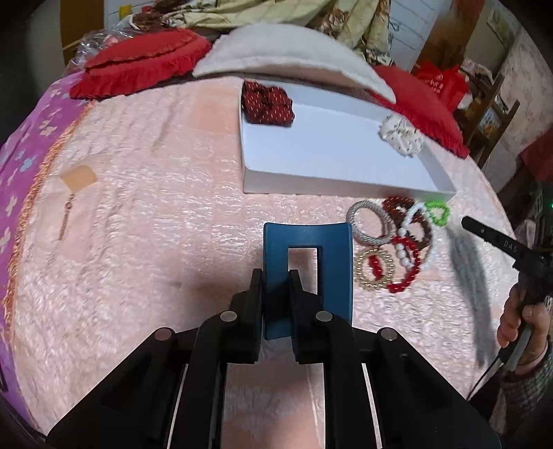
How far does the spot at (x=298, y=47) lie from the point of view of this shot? 12.0 inches
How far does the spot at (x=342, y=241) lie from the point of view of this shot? 4.9 inches
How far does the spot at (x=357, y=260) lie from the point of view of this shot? 7.3 inches
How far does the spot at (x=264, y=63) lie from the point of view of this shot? 12.4 inches
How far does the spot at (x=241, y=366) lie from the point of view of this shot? 5.1 inches
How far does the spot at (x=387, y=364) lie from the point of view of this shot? 1.9 inches
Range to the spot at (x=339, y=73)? 12.8 inches
